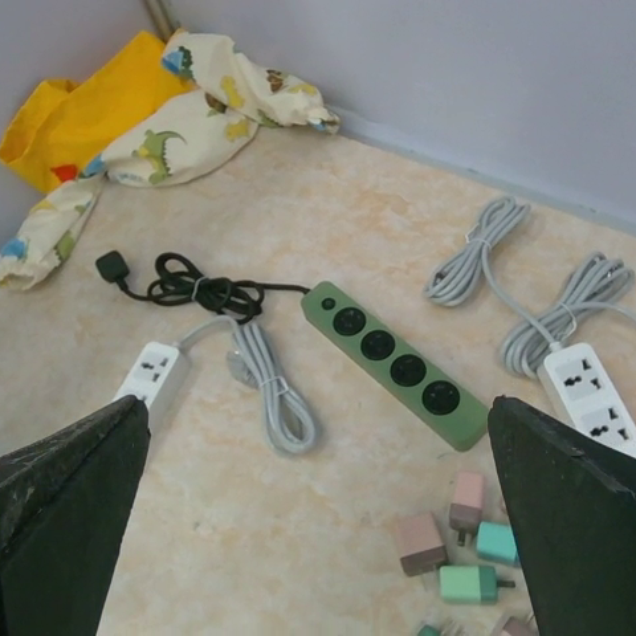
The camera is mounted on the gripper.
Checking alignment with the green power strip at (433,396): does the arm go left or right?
The answer is right.
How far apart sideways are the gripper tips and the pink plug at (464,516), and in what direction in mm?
About 113 millimeters right, I think.
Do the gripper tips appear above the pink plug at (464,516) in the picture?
Yes.
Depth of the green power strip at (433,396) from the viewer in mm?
Roughly 571 millimeters from the viewpoint.
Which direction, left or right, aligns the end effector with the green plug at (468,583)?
right
